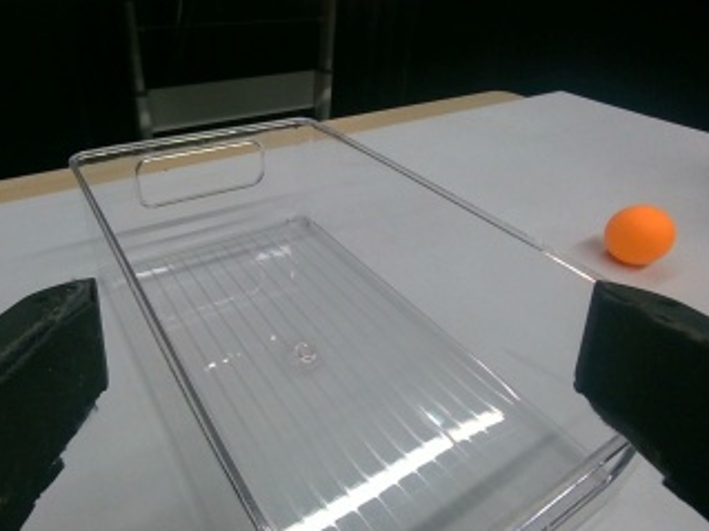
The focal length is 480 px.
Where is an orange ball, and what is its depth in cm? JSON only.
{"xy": [638, 227], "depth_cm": 31.5}
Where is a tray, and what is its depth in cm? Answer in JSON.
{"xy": [305, 269], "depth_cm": 31.9}
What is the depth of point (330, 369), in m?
0.247
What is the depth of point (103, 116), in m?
1.617
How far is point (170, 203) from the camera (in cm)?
38.7
